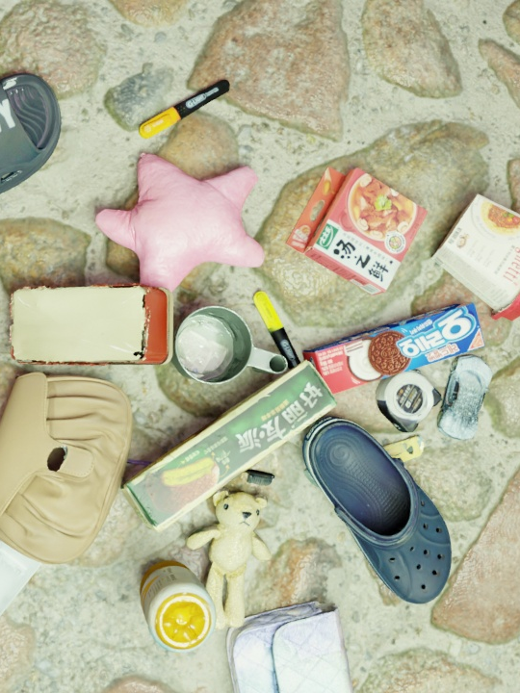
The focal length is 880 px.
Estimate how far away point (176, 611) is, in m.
0.892
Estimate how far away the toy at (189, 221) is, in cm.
100.2
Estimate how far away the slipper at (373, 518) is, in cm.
101.1
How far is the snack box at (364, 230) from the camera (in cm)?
104.6
